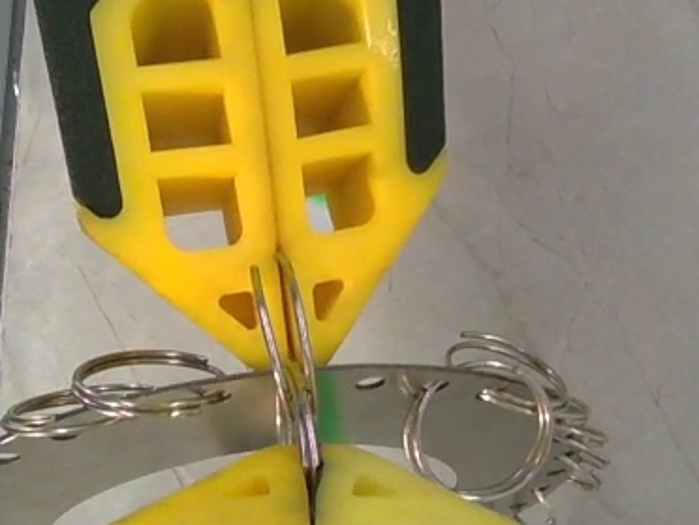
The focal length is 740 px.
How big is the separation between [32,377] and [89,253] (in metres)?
0.05

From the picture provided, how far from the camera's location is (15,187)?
0.29 meters

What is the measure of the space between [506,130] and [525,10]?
0.255 ft

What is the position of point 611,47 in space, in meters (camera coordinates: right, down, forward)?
(0.133, -0.109, 0.378)

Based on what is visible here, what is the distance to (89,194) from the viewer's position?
0.300 ft

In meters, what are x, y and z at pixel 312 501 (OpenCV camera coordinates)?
(-0.004, 0.024, 0.077)

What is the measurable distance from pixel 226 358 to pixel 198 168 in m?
0.20

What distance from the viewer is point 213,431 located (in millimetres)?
124

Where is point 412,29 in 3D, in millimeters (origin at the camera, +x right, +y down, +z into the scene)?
(8, -31, 97)

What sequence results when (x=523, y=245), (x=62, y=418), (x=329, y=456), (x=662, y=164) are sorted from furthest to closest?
1. (x=662, y=164)
2. (x=523, y=245)
3. (x=62, y=418)
4. (x=329, y=456)

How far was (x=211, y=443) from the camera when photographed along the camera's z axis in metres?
0.13

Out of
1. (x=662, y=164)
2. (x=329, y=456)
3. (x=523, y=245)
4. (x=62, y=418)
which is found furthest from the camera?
(x=662, y=164)

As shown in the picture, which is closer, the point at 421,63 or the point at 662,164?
the point at 421,63

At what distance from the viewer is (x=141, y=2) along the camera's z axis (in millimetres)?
87

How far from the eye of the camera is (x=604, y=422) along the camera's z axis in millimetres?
299

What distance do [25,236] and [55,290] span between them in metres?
0.03

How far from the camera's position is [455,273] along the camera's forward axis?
31.4cm

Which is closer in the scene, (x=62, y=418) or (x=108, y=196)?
(x=108, y=196)

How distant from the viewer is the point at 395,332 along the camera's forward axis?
299 millimetres

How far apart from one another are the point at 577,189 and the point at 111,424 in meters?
0.27

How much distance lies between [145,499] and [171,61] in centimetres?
20.0

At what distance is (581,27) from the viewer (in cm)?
38.0
